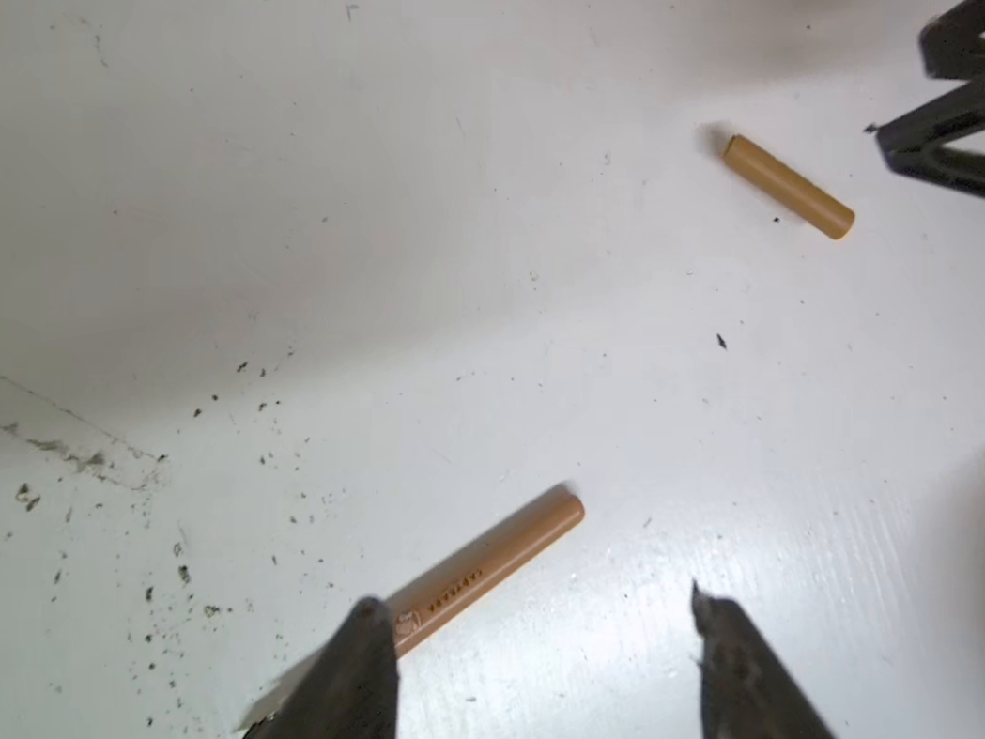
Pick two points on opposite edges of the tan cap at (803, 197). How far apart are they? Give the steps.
True span ~ 6.1 cm
Edges: (727, 145), (849, 229)
Span in pixels = sqrt((849 - 727)**2 + (229 - 145)**2) = 148 px
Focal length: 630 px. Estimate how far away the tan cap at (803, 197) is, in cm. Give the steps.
Depth = focal length * true span / span in pixels = 630 * 6.1 / 148 = 26.0 cm
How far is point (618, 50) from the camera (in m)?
0.255
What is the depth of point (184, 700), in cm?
19.3
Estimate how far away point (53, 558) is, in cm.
18.8
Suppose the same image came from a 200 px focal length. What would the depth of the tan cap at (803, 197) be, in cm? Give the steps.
Depth = focal length * true span / span in pixels = 200 * 6.1 / 148 = 8.2 cm
